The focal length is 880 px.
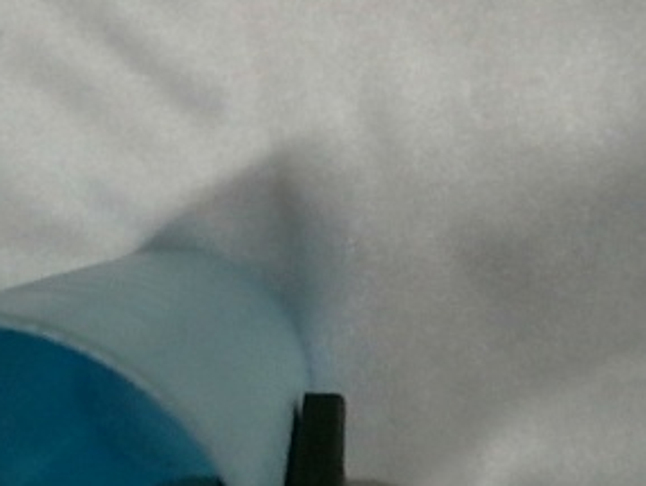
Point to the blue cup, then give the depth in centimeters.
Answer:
(28,412), 18.5 centimeters

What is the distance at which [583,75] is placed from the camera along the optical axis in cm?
18.0

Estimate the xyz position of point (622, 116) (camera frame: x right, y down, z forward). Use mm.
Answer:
(63, -27, 181)

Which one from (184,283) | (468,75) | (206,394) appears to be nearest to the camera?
(206,394)

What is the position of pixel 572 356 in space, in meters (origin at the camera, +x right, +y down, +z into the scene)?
(0.054, 0.024, 0.191)

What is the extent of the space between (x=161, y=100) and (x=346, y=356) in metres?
0.069

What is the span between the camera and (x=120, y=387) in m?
0.201

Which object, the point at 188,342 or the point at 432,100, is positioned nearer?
the point at 188,342

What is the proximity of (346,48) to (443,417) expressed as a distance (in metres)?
0.083

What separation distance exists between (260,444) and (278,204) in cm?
6.9

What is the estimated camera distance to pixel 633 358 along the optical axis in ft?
0.622

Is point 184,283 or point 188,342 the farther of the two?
point 184,283

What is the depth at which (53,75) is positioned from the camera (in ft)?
0.623

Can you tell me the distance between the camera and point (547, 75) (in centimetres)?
18.1

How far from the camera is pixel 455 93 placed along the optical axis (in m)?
0.183

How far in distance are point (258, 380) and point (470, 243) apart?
0.205 feet

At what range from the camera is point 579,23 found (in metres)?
0.178

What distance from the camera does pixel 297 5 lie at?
0.182m
